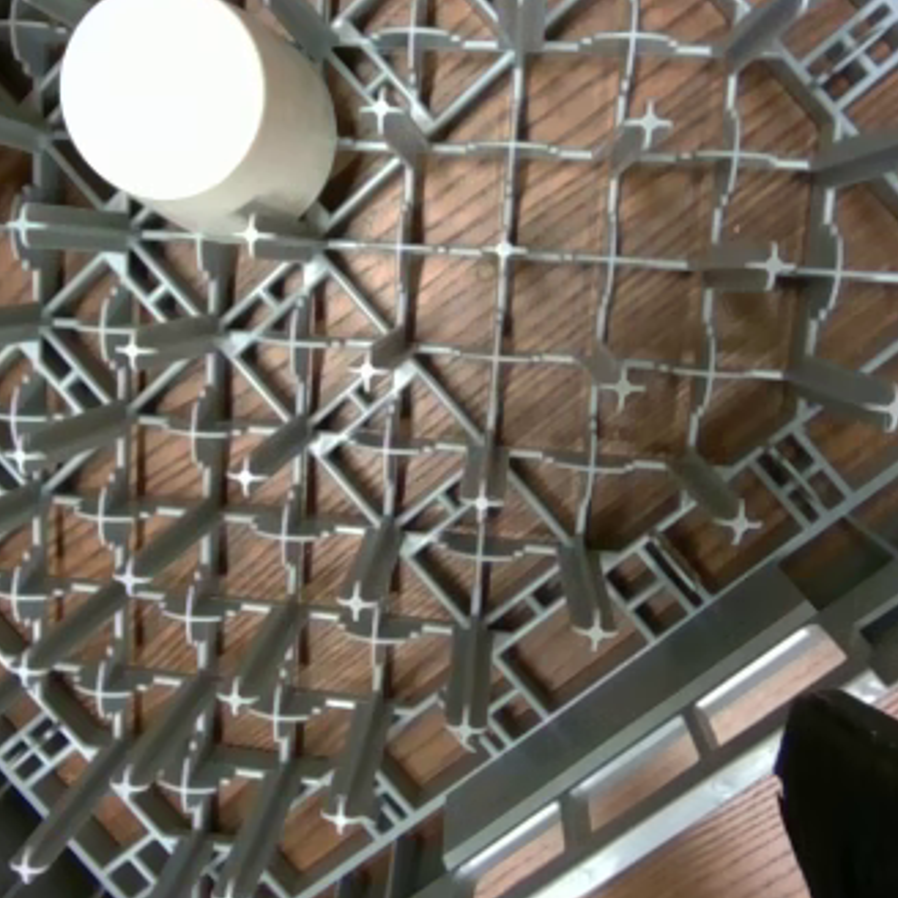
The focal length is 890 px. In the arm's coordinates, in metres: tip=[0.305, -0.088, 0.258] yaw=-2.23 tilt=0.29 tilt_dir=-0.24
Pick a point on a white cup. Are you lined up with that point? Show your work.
White cup: at (198, 113)
Going straight down, the gripper lands at: (449, 396)
Error right in the image ≈ -0.065 m
Error up in the image ≈ 0.090 m
Image right, in the arm's axes = (cos(yaw), sin(yaw)) = (cos(-2.23), sin(-2.23)) = (-0.612, -0.790)
Image up, in the arm's axes = (-sin(yaw), cos(yaw)) = (0.790, -0.612)
Move = error right · image right + error up · image up = -0.065 · (-0.612, -0.790) + 0.090 · (0.790, -0.612) = (0.111, -0.004) m
Goal = tip + move = (0.305, -0.088) + (0.111, -0.004) = (0.416, -0.092) m
Distance to move = √(0.111² + (-0.004)²) = 0.111 m
Lined up (within 0.02 m)? 0.111 ≥ 0.02, so no
